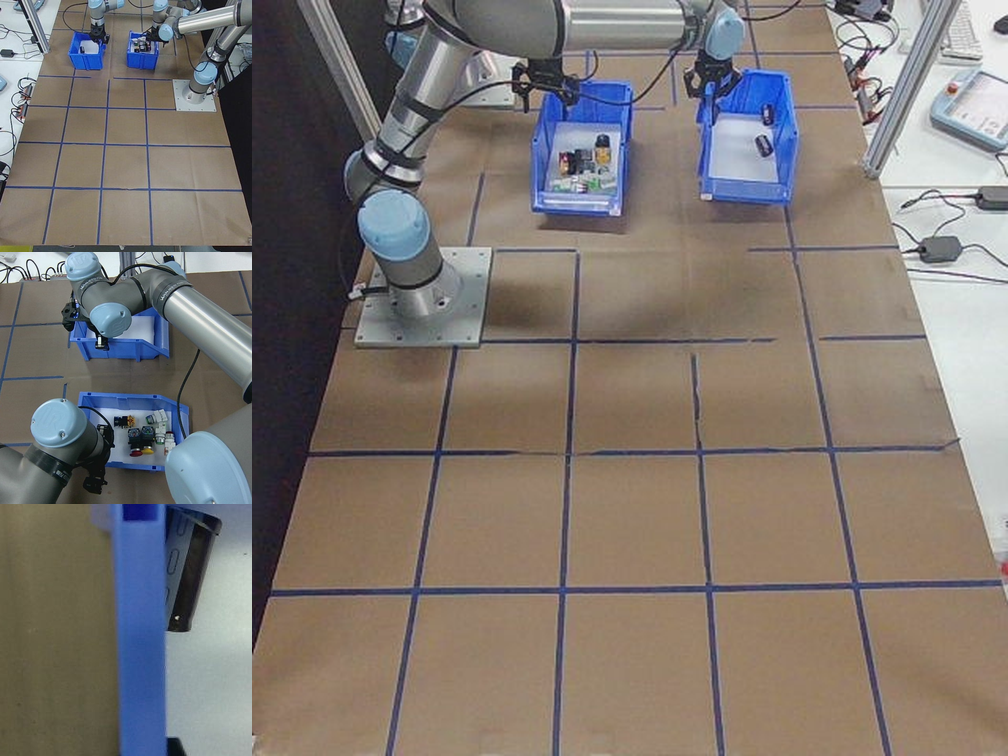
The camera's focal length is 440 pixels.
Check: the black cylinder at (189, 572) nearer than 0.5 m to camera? Yes.
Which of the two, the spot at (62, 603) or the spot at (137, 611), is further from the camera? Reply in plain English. It's the spot at (62, 603).
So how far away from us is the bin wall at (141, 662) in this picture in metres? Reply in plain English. Somewhere near 0.115 m.
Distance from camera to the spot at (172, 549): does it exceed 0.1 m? Yes.
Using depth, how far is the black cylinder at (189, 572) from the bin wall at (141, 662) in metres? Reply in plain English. Roughly 0.098 m.
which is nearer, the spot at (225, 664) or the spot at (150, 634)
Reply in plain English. The spot at (150, 634) is closest.
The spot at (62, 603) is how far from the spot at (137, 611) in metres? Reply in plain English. About 0.152 m.
